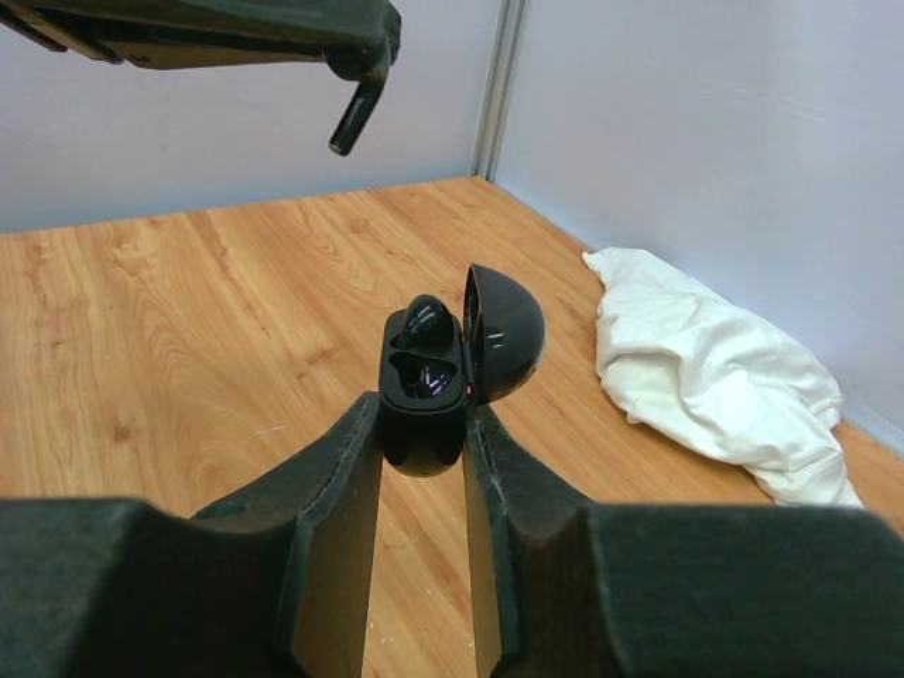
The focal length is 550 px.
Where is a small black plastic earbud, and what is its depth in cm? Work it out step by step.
Location: (428, 328)
Endpoints: (403, 322), (452, 322)
Span in pixels = 452 - 403 = 49 px
Physical span ≈ 1.3 cm
Distance from the camera = focal length * physical span / span in pixels = 550 * 1.3 / 49 = 14.6 cm
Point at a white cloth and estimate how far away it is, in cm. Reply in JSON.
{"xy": [695, 367], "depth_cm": 47.1}
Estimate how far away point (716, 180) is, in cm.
62.4
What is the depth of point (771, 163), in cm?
57.1
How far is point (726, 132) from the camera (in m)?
0.60
